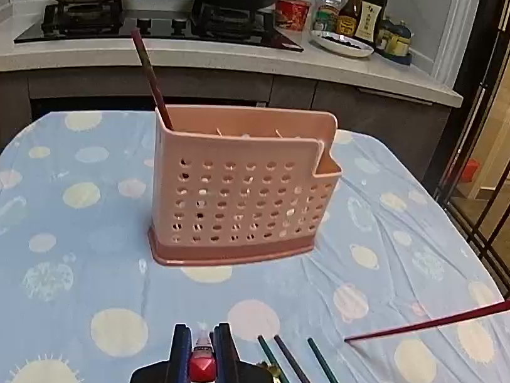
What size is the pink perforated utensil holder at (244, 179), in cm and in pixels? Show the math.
Real size ≈ 15.8 cm
Edges: (242, 263), (249, 107)
Size in the image = √((249 - 242)² + (263 - 107)²) = 156 px
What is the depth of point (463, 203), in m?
1.10
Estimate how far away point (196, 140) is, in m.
0.30
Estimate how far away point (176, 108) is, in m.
0.34
